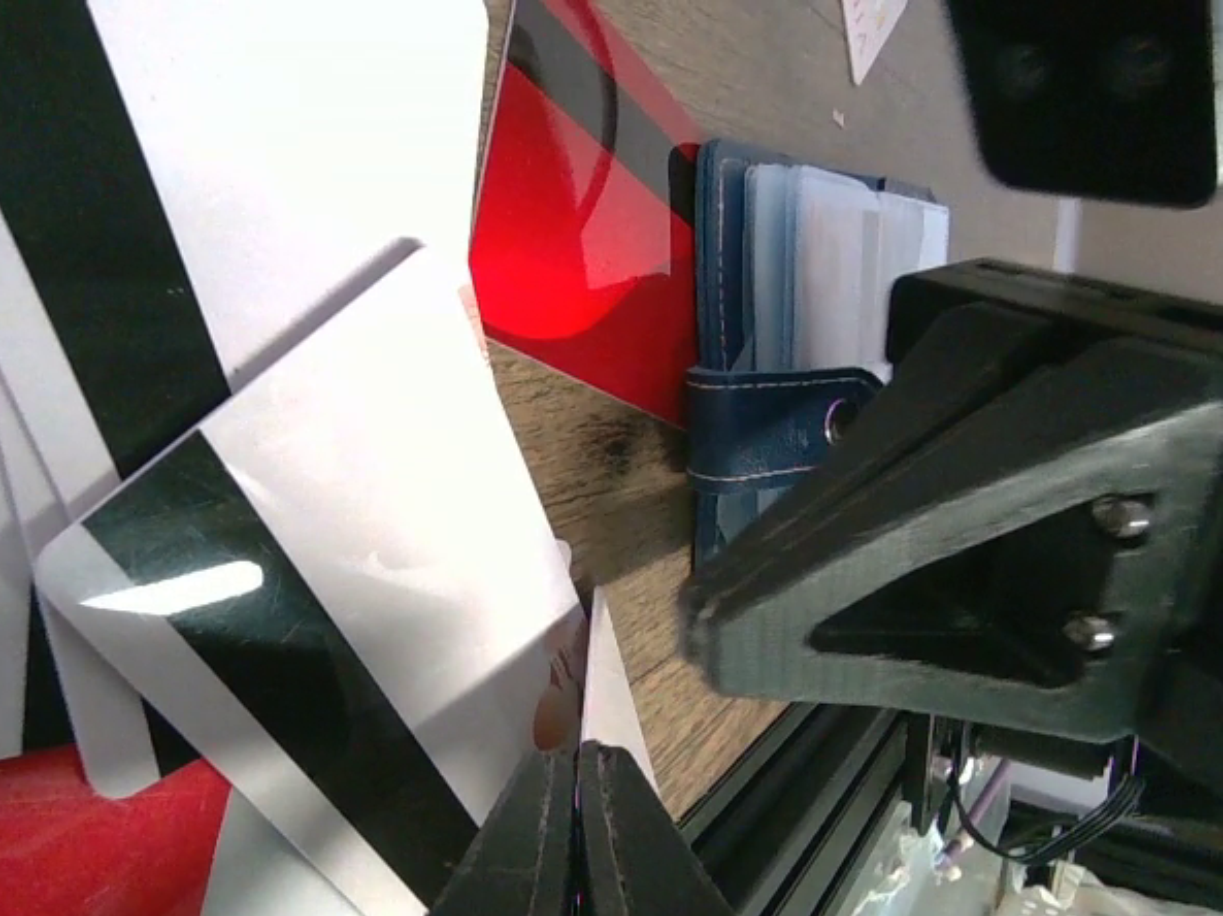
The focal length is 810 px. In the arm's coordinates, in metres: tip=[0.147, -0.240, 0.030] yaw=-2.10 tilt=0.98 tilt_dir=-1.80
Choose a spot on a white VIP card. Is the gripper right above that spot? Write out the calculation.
White VIP card: pixel (326, 582)
Going straight down, the gripper lands at: (439, 745)
Offset right in the picture ≈ -0.017 m
Offset up in the picture ≈ 0.027 m
Picture right, in the arm's axes = (cos(yaw), sin(yaw)) = (cos(-2.10), sin(-2.10)) = (-0.505, -0.863)
Picture up, in the arm's axes = (-sin(yaw), cos(yaw)) = (0.863, -0.505)
Move = offset right × picture right + offset up × picture up = -0.017 × (-0.505, -0.863) + 0.027 × (0.863, -0.505) = (0.032, 0.001) m
Target = tip + move = (0.147, -0.240) + (0.032, 0.001) = (0.179, -0.239) m
Length of the move = √(0.032² + 0.001²) = 0.032 m
Lined up (within 0.02 m)? 0.032 ≥ 0.02, so no
